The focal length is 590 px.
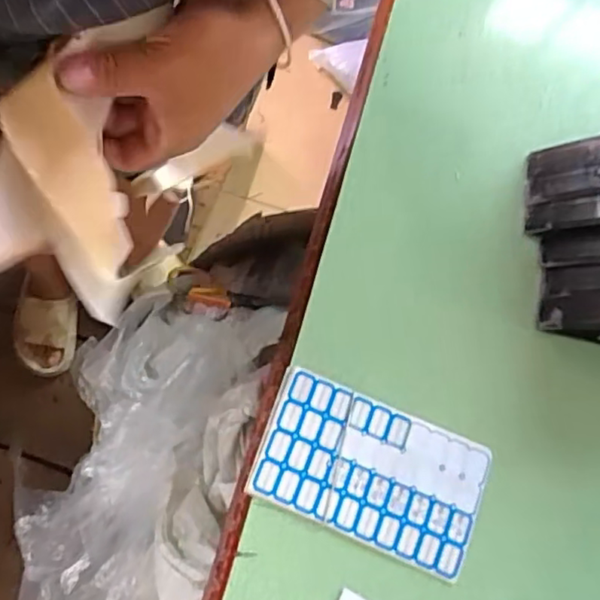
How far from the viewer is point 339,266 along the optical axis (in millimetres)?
603

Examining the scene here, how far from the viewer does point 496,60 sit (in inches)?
27.88

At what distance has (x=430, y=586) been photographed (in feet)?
1.796

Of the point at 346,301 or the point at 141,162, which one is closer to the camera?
the point at 141,162

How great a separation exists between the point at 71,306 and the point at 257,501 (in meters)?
0.707

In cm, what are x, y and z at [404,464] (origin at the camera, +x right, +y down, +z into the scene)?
(9.1, 14.9, 56.4)

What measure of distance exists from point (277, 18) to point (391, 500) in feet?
1.383

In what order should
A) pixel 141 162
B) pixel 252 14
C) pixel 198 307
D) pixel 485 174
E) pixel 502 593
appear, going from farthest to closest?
pixel 198 307 > pixel 485 174 > pixel 502 593 > pixel 141 162 > pixel 252 14

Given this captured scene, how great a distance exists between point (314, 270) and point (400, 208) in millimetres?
118

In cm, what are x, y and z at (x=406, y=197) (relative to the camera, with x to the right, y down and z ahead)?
(10.8, -11.0, 64.4)

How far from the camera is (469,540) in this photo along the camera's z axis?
56.0 centimetres

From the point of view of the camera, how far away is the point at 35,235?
29.3 cm

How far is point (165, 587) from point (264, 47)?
0.547 metres

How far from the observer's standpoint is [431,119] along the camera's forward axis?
675mm

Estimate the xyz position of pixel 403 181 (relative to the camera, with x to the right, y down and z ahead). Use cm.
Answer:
(10.6, -12.9, 64.7)

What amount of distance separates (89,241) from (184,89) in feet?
0.321

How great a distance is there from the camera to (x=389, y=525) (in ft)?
1.803

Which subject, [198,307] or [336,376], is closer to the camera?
[336,376]

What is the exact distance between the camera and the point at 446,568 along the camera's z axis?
1.810 feet

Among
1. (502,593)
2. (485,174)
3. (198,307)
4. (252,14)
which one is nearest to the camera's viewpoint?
(252,14)

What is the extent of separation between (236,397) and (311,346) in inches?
4.06

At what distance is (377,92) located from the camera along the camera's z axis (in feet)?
2.153

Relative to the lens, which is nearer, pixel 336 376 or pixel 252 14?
pixel 252 14
